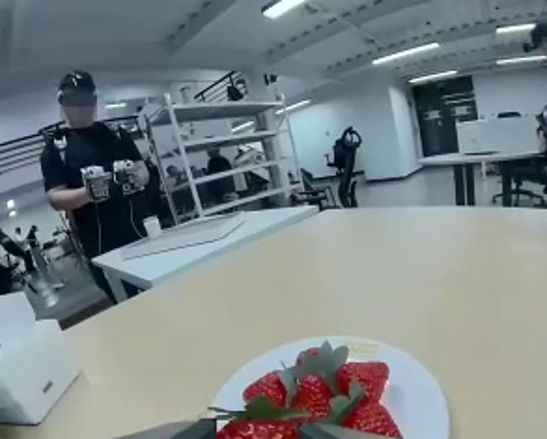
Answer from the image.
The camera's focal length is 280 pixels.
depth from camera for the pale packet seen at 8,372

16.7 centimeters

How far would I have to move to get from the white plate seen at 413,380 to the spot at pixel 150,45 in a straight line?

417.1 centimeters

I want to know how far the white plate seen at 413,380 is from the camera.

15.0 centimeters

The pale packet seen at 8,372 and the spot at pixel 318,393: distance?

26.8 centimeters

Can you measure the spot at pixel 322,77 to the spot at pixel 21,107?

577.0 centimeters

